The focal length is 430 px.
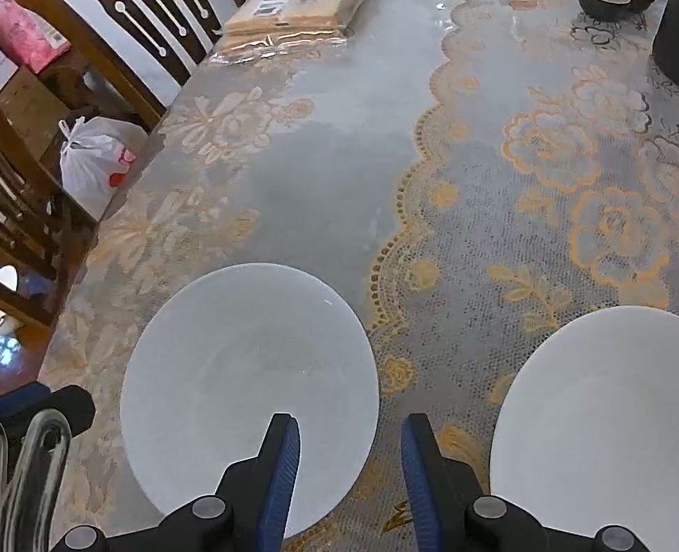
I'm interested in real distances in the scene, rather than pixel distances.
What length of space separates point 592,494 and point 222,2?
1.014 meters

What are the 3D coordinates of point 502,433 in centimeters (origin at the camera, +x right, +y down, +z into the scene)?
(5.9, 5.6, 14.0)

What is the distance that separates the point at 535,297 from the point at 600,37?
0.298m

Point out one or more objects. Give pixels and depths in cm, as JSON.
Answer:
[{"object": "table", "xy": [352, 174], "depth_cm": 29.1}]

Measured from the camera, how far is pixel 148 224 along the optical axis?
1.054 ft

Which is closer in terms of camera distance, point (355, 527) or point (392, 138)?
point (355, 527)

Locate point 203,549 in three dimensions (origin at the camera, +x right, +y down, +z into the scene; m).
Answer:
(-0.025, 0.048, 0.063)

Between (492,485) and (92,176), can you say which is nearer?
(492,485)

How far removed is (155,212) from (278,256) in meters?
0.127

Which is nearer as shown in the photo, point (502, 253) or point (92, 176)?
point (502, 253)

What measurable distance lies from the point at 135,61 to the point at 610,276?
2.706 ft

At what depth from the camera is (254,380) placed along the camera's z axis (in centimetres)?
22.9

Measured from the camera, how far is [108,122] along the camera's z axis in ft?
4.049

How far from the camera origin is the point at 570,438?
16.8cm

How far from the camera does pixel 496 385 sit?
0.678 ft

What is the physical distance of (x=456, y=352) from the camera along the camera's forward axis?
8.65 inches

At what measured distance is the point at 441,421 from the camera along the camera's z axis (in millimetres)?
205

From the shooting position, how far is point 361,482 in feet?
0.656
